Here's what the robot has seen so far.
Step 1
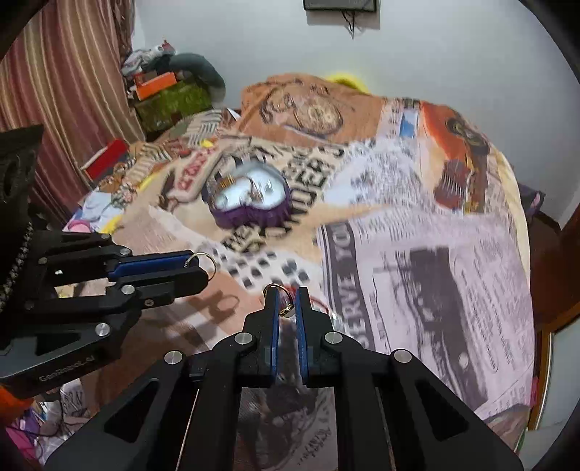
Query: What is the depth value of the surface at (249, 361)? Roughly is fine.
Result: 70 millimetres
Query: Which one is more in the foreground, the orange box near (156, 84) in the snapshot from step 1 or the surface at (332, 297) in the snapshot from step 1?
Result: The surface at (332, 297) in the snapshot from step 1
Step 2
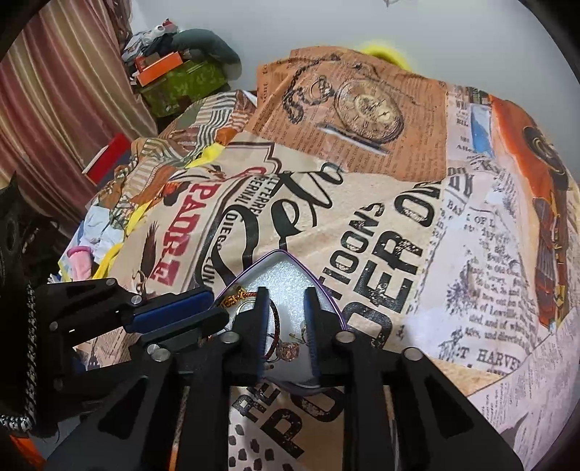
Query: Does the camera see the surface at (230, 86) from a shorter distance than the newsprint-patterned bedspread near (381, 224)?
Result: No
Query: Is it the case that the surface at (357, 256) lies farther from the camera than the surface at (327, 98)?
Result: No
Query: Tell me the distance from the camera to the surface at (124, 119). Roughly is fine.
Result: 1120 millimetres
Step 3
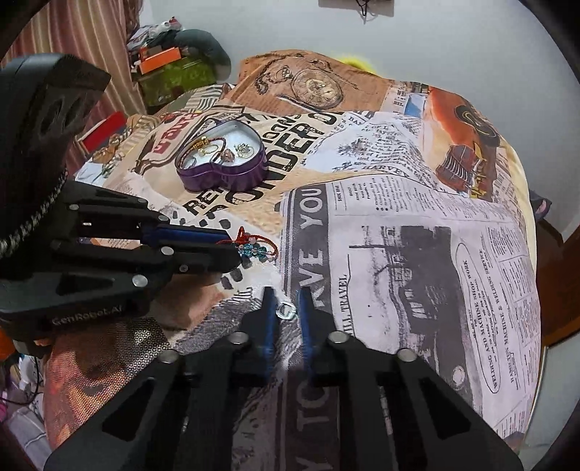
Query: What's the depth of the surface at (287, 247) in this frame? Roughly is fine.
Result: 141 millimetres
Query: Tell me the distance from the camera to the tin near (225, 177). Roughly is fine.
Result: 216 millimetres
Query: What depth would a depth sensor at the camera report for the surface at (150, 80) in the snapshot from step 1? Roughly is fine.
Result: 984 millimetres
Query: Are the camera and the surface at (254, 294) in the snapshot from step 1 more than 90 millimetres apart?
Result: Yes
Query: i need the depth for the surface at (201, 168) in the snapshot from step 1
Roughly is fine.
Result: 334 millimetres
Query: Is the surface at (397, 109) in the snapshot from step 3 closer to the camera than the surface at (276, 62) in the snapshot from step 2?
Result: No
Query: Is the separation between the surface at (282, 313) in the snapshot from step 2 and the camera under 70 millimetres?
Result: No
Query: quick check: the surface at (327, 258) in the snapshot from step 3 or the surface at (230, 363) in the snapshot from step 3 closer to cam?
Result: The surface at (230, 363) in the snapshot from step 3
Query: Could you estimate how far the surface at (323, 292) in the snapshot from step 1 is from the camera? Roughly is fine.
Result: 172 millimetres
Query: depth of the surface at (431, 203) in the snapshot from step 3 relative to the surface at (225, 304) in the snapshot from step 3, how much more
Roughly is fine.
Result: 51 millimetres
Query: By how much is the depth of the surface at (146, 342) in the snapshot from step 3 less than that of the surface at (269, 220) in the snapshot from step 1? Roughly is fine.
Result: 163 millimetres
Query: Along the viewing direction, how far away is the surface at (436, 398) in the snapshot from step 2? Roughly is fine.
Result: 45 millimetres
